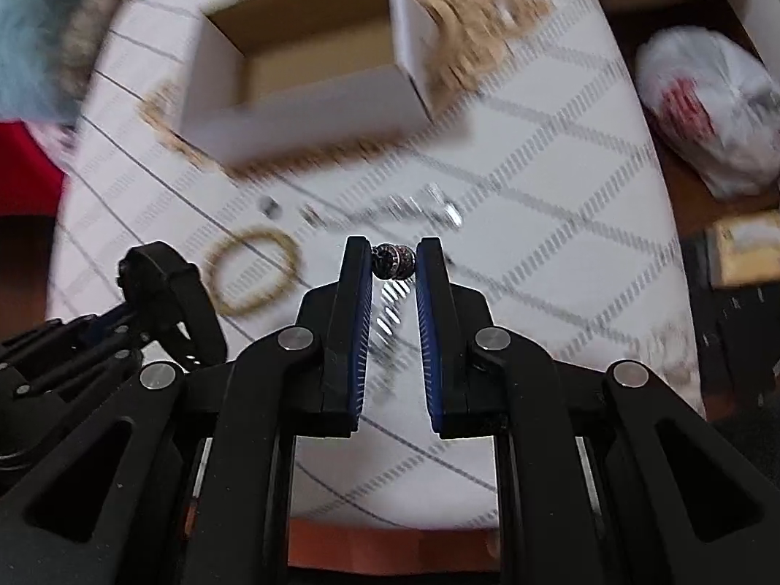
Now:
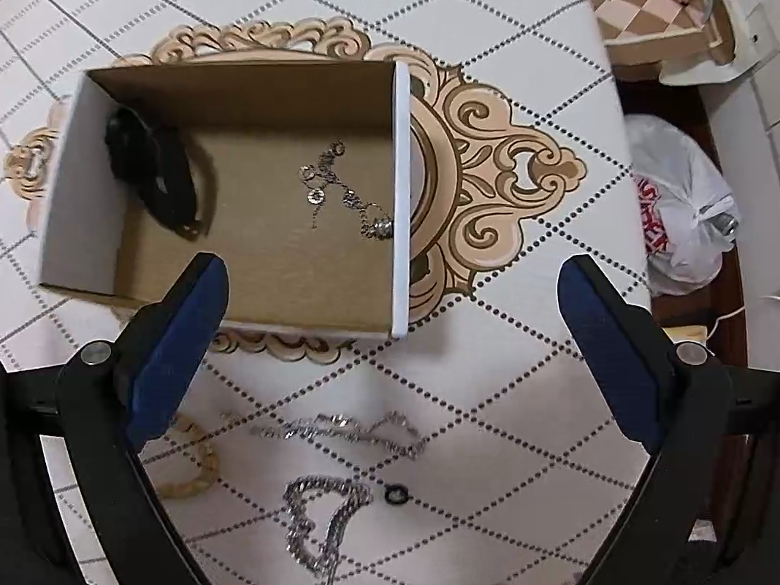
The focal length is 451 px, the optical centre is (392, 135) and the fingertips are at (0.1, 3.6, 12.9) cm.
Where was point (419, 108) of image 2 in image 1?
out of view
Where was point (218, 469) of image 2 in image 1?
[300, 272]
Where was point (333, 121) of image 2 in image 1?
[368, 10]
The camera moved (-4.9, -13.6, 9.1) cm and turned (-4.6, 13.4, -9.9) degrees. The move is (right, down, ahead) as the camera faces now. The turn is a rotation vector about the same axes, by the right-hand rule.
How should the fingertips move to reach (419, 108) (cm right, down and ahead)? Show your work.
Same point in image 1: out of view, so can't triangulate
Depth by eye ≈ 27.1 cm
Right of the camera = (x − centre x) × depth / focal length = (419 − 392) × 27.1 / 451 = 1.6 cm
Down from the camera = (y − centre y) × depth / focal length = (108 − 135) × 27.1 / 451 = -1.6 cm
From the fingertips = (right, down, depth) − fingertips = (1.6, -1.6, 27.1) − (0.1, 3.6, 12.9) = (1.5, -5.2, 14.2) cm
If I closed now, would that point be between the fingertips? no
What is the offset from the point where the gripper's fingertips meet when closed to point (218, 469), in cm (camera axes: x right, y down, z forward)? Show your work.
Same point in image 1: (300, 272)
Lens distortion: too large to triangulate
Depth by eye ≈ 18.6 cm
Right of the camera ≈ -9.7 cm
Down from the camera ≈ 18.7 cm
From the fingertips = (right, down, depth) − fingertips = (-9.7, 18.7, 18.6) − (0.1, 3.6, 12.9) = (-9.8, 15.1, 5.7) cm
If I closed now, would that point be between the fingertips? no
